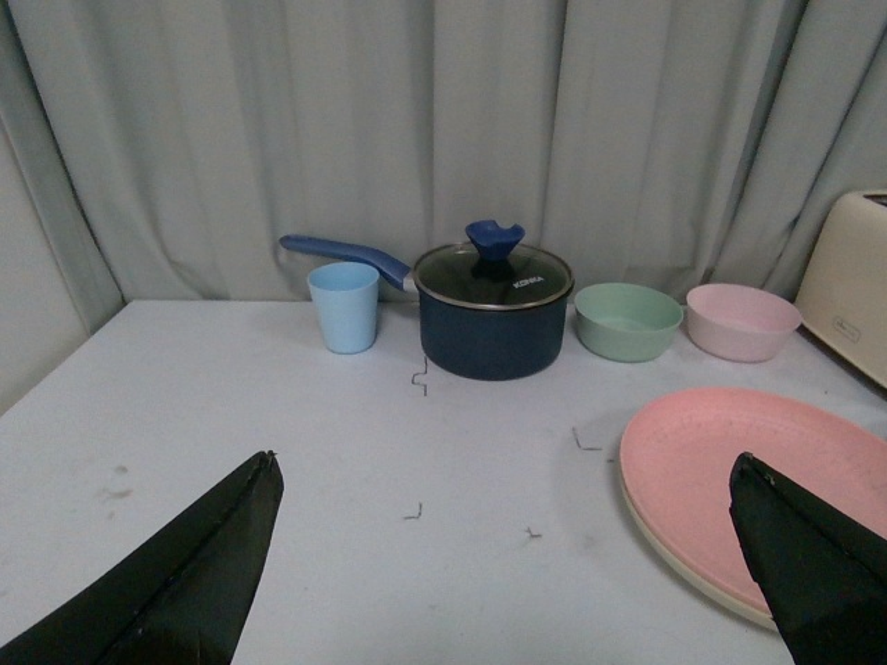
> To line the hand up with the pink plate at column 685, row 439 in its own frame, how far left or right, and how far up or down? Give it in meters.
Move the gripper 0.203 m to the right and 0.246 m down.
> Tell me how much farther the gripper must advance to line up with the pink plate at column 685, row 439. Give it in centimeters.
29.5 cm.
